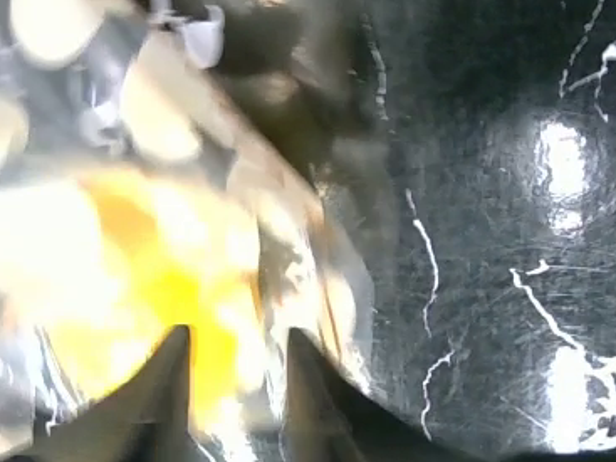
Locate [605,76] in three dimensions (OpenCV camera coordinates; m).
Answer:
(0.071, -0.037, 0.167)

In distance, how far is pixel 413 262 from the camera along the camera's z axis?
8.29 inches

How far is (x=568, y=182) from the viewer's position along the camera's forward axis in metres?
0.183

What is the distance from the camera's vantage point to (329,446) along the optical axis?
8.2cm

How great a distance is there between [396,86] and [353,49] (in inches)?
0.61

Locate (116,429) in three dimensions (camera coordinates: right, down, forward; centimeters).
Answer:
(-2.6, 2.6, 8.5)

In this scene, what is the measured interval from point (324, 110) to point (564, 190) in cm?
6.9

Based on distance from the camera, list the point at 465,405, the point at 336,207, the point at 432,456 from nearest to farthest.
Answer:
the point at 432,456 → the point at 336,207 → the point at 465,405

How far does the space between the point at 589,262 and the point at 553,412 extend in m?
0.060

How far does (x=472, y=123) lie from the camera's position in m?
0.182

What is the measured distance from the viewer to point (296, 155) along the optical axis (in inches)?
8.00

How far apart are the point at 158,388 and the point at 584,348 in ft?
0.496

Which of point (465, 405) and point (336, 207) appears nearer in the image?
point (336, 207)

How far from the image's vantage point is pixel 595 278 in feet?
0.639

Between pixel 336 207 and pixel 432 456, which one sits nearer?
pixel 432 456

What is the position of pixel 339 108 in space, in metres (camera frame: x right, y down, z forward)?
(0.009, -0.035, 0.191)

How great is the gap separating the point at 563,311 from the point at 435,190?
0.177 feet

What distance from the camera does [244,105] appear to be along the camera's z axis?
20.0cm

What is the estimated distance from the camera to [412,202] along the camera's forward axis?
0.200 metres

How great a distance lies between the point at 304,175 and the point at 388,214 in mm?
28

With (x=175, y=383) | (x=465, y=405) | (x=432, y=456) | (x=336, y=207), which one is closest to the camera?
(x=432, y=456)

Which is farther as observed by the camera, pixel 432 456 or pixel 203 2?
pixel 203 2

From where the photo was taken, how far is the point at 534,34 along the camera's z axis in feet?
0.547
